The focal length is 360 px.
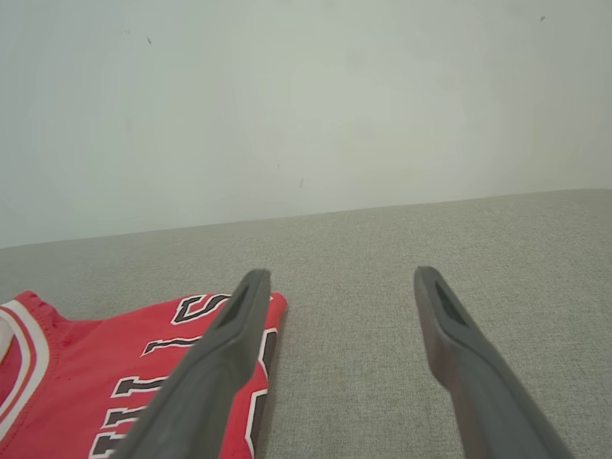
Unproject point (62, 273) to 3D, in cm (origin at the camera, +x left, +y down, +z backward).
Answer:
(26.8, 5.0, -43.4)

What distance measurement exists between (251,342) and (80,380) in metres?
0.200

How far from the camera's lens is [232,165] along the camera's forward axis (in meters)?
0.645

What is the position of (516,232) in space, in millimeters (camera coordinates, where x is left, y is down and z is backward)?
(-211, 1, -341)

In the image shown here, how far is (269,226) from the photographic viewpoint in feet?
1.524

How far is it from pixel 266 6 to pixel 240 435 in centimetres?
55.4

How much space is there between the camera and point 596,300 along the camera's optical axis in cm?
23.4

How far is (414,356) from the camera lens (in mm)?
221

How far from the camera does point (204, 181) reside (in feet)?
2.185

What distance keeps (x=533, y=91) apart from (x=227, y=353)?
610mm

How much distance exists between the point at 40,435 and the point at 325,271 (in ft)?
0.726

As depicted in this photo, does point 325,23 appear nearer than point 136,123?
Yes

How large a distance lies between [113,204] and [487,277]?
66.0 centimetres

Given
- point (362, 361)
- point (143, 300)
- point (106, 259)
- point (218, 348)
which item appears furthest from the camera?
point (106, 259)

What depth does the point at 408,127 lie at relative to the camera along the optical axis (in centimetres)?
57.2

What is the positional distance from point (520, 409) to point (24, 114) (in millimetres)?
822

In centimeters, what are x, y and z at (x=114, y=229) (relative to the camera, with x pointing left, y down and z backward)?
(35.2, 0.2, -73.1)

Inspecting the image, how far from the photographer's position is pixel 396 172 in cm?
60.1

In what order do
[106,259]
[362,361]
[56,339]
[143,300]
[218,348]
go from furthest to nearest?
[106,259]
[143,300]
[56,339]
[362,361]
[218,348]

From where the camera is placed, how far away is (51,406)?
0.711 feet

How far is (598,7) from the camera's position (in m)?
0.464

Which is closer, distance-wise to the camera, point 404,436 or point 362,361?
point 404,436
